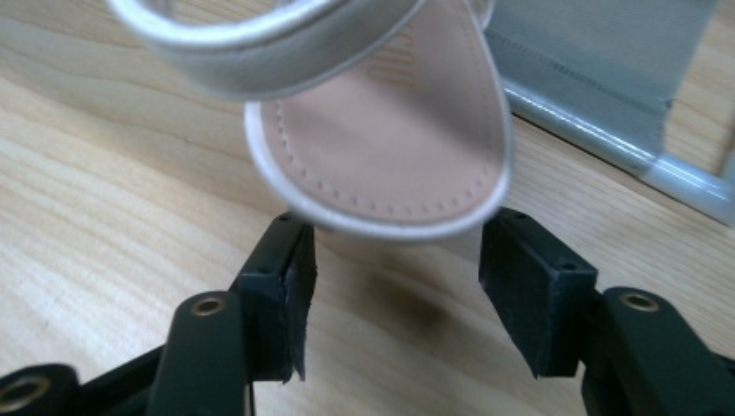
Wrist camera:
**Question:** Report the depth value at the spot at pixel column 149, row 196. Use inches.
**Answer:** 5.2

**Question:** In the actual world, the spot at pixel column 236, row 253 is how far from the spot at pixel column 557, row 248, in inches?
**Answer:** 3.8

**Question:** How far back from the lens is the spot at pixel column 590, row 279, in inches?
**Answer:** 2.7

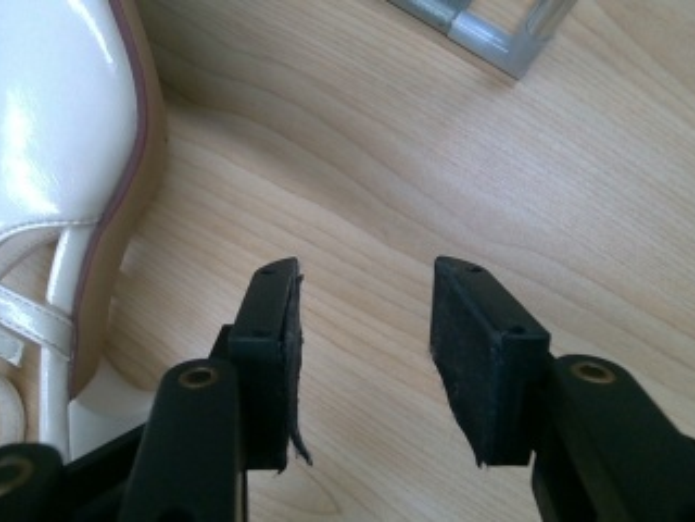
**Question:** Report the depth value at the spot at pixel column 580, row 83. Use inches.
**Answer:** 7.8

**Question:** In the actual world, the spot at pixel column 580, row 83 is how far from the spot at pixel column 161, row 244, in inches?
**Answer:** 7.2

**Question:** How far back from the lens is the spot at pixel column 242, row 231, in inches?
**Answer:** 7.4

